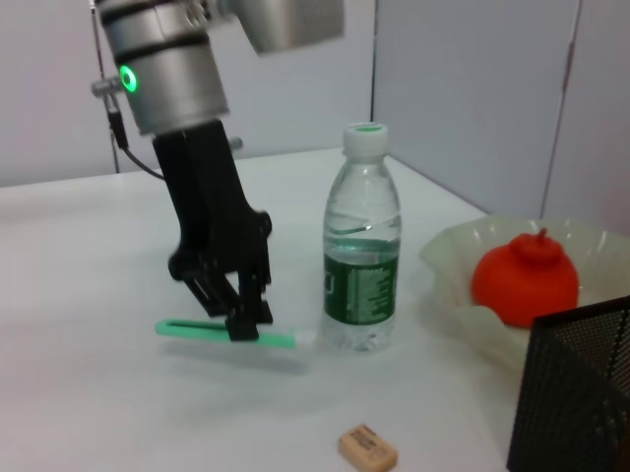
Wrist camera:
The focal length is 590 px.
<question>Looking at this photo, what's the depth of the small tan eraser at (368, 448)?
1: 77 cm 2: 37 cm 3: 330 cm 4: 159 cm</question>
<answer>2</answer>
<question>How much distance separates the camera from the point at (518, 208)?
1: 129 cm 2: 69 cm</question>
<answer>2</answer>
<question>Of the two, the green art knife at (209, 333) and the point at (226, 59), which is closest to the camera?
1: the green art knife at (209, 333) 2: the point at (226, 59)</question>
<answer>1</answer>
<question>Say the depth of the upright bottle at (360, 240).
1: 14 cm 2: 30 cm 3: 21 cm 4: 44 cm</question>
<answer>4</answer>
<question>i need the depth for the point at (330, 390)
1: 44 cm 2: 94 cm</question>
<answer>1</answer>
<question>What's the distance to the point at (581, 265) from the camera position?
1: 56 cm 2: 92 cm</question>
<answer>1</answer>
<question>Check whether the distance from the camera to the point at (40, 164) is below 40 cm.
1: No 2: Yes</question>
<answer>1</answer>
